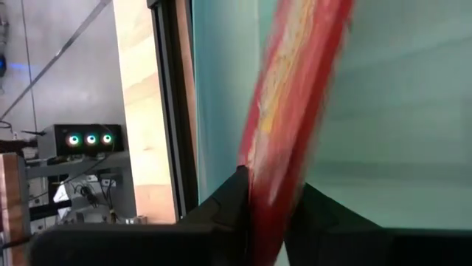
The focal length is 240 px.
<question>what's the side-to-side gap from the fingers to the red popcorn packet
Answer in inches.</question>
<answer>0.3 to the right</answer>
<question>How far should the fingers shift up or down, in the wrist frame, to be in line with the red popcorn packet (inches)?</question>
<answer>1.6 up</answer>
<question>I want to know how far the red popcorn packet is from the camera. Answer in inches. Number only.</question>
<answer>2.7</answer>
